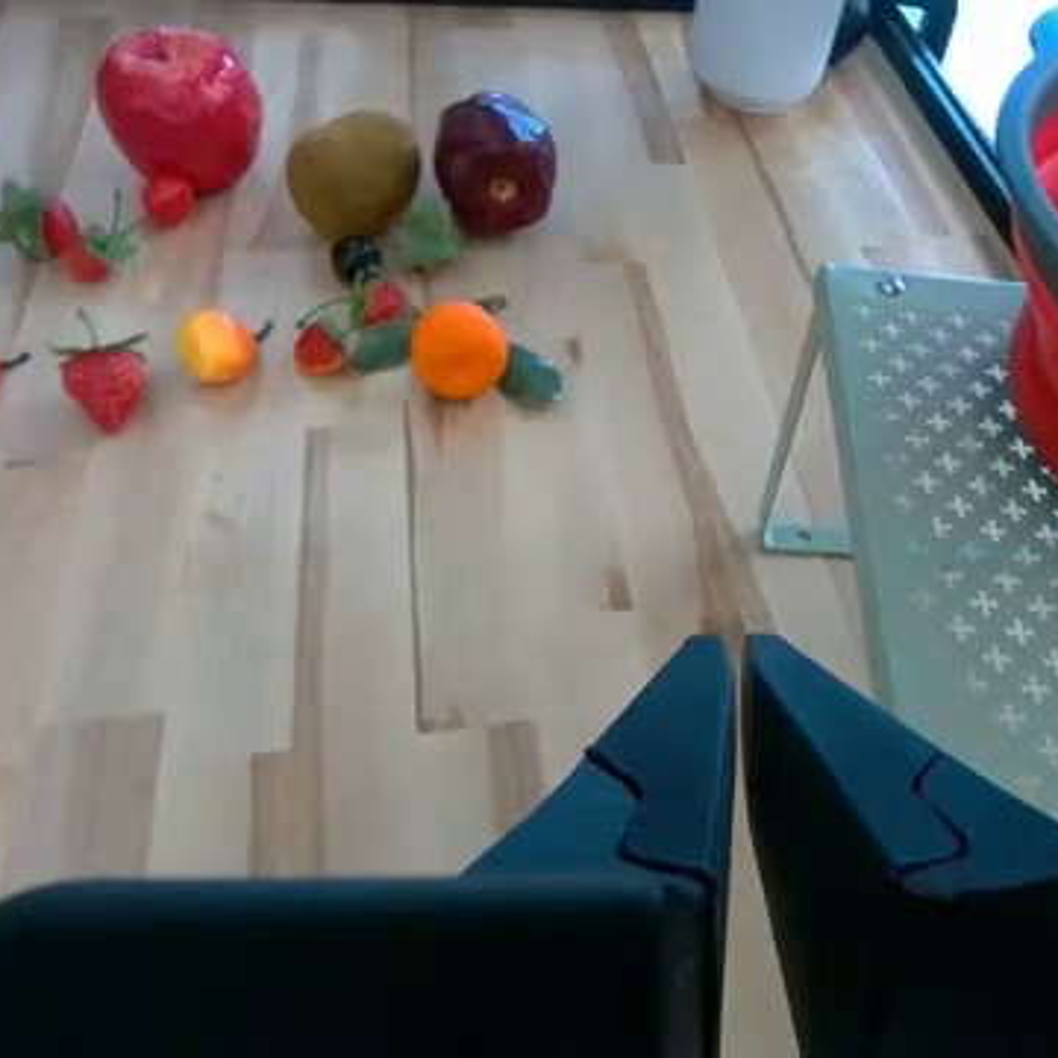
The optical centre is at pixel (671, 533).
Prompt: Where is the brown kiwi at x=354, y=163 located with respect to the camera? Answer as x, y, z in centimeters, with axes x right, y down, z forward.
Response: (-15.4, -18.3, 47.7)

